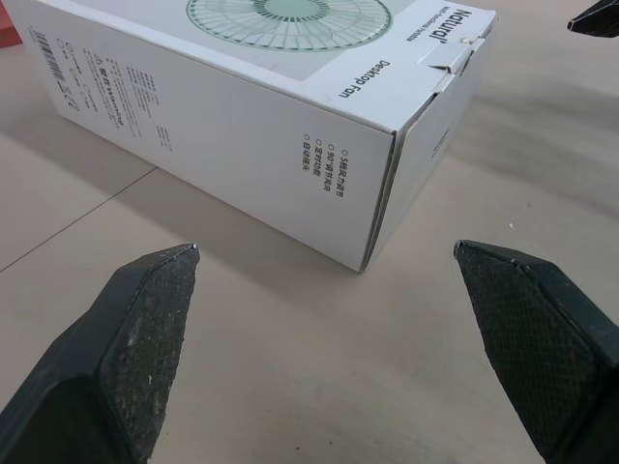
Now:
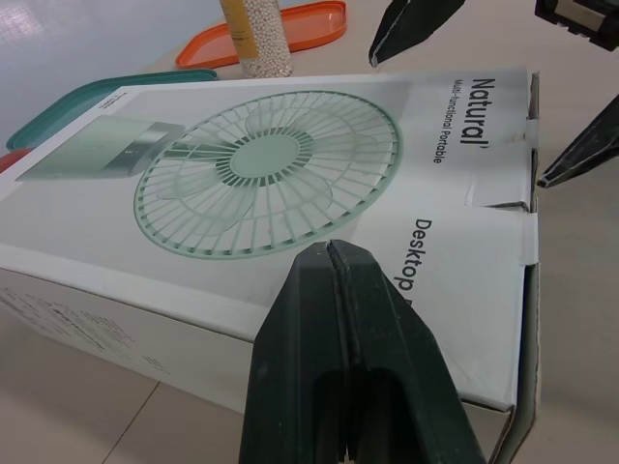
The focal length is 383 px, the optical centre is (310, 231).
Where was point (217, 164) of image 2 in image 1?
[255, 3]
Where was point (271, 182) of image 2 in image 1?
[292, 21]
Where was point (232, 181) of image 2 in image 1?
[264, 13]
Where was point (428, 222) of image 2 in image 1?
[388, 63]
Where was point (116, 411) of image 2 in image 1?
[117, 177]
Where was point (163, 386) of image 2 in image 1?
[158, 171]
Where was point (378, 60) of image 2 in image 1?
out of view
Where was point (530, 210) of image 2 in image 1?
[453, 74]
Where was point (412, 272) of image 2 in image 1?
[367, 77]
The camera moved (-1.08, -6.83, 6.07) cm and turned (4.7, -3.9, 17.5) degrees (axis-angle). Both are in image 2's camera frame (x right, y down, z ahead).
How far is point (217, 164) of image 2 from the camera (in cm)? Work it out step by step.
Match in image 1: (255, 3)
Lens distortion: small
With the camera's turn undone = (255, 3) rotated by (-4.7, 3.9, -17.5) degrees = (225, 67)
Parallax in y = 67 − 164 = -97 px
Pixels from centre = 67 − 231 = -164 px
Depth = (focal length × move down − pixels from centre × move ahead) / parallax = (383 × (-6.83) − (-164) × 6.07) / (-97) = (-2615.89 − (-995.48)) / (-97) = -1620.41 / (-97) = 16.7 cm
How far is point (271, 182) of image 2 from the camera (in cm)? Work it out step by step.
Match in image 1: (292, 21)
Lens distortion: small
With the camera's turn undone = (292, 21) rotated by (-4.7, 3.9, -17.5) degrees = (263, 71)
Parallax in y = 71 − 182 = -111 px
Pixels from centre = 71 − 231 = -160 px
Depth = (focal length × move down − pixels from centre × move ahead) / parallax = (383 × (-6.83) − (-160) × 6.07) / (-111) = (-2615.89 − (-971.2)) / (-111) = -1644.69 / (-111) = 14.8 cm
